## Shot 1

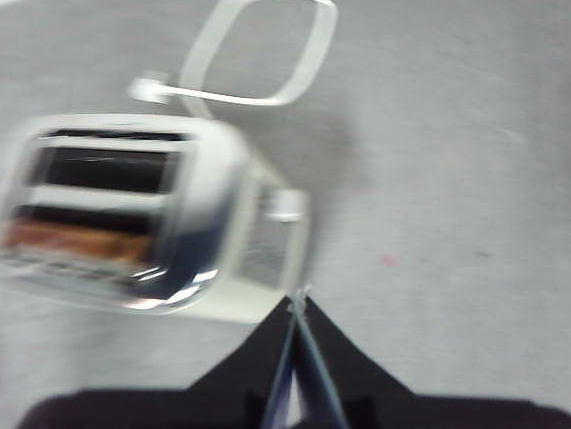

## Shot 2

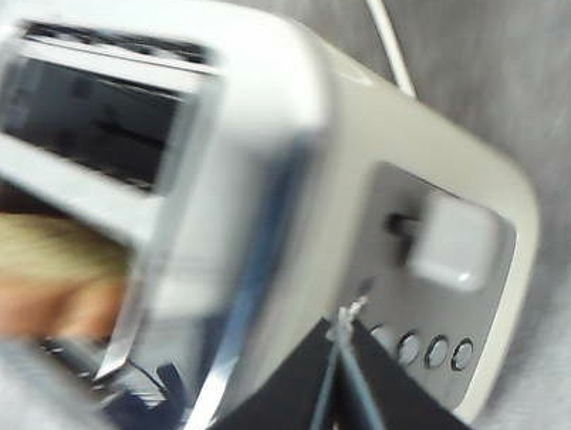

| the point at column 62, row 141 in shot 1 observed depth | 40.4 cm. |
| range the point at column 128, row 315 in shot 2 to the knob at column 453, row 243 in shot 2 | 10.7 cm. |
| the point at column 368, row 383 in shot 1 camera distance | 8.2 cm. |
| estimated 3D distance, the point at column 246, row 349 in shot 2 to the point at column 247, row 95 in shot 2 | 7.5 cm. |
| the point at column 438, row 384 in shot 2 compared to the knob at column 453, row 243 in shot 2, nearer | The knob at column 453, row 243 in shot 2. |
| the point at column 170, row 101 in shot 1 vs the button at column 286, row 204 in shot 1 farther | The point at column 170, row 101 in shot 1. |
